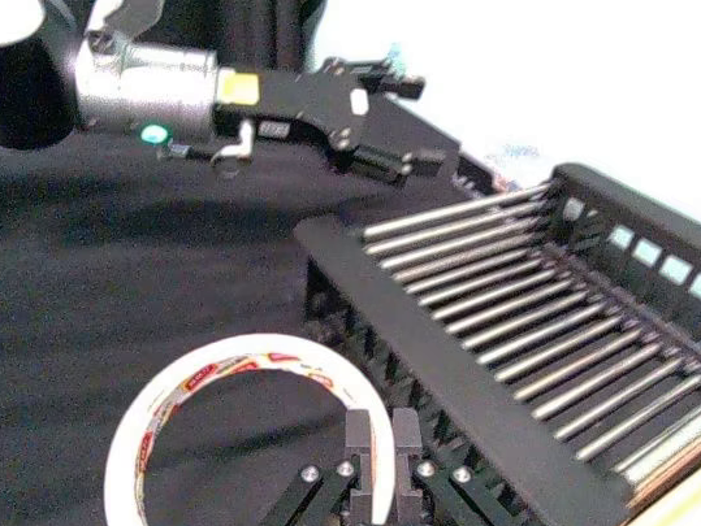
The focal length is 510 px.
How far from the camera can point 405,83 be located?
1.275ft

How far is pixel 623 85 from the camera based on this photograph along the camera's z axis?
47.4cm

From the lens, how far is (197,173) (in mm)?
516

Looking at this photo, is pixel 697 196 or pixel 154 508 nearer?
pixel 154 508

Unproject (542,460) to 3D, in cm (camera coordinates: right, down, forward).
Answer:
(6.8, 7.0, 17.7)

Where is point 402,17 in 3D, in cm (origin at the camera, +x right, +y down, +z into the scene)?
(7.9, -37.1, 77.0)

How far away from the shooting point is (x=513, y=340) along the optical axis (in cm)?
34.1

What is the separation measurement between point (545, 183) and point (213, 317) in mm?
274

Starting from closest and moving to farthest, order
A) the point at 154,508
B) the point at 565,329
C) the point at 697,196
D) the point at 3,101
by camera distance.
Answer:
the point at 154,508
the point at 3,101
the point at 565,329
the point at 697,196

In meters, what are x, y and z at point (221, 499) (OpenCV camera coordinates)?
(-0.062, 0.115, 0.247)

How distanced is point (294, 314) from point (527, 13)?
1.446ft

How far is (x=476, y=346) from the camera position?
33.6cm

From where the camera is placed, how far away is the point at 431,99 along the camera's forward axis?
744 mm

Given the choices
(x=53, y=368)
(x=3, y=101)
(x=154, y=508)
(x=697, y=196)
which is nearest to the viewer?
(x=154, y=508)

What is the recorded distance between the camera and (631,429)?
0.957 ft

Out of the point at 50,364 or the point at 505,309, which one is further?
the point at 505,309

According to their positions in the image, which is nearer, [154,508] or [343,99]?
[154,508]

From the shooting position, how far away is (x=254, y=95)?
31.6 centimetres

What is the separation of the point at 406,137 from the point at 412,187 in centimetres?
14.2

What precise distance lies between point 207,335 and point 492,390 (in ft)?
0.654

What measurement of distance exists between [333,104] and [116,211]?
0.755ft

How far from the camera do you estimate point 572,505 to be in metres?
0.164

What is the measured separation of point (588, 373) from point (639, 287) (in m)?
0.097
